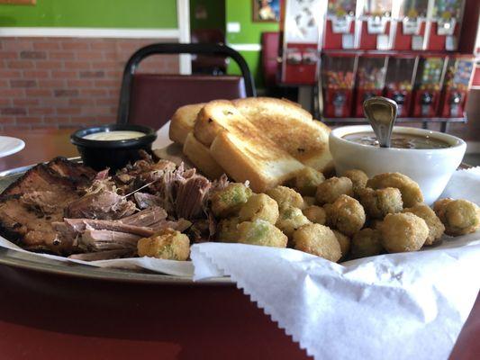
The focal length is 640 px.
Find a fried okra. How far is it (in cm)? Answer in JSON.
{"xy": [401, 184], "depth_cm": 43.7}
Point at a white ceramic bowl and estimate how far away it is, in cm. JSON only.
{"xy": [400, 159], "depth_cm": 46.8}
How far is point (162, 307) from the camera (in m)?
0.375
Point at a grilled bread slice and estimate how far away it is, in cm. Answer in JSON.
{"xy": [290, 129], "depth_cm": 59.0}
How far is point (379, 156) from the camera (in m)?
0.473
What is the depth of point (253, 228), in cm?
38.0
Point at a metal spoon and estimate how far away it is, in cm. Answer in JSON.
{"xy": [381, 118], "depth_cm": 47.9}
